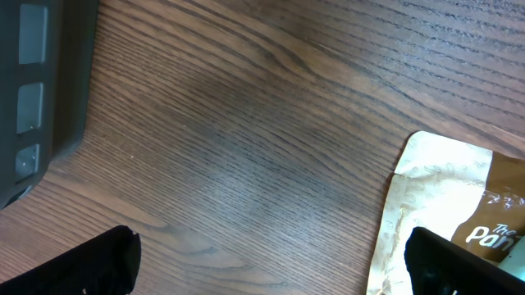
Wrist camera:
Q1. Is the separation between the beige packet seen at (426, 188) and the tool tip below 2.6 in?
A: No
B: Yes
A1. A

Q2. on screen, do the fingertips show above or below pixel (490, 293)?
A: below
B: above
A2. B

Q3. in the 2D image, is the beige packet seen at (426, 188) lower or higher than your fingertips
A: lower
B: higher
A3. B

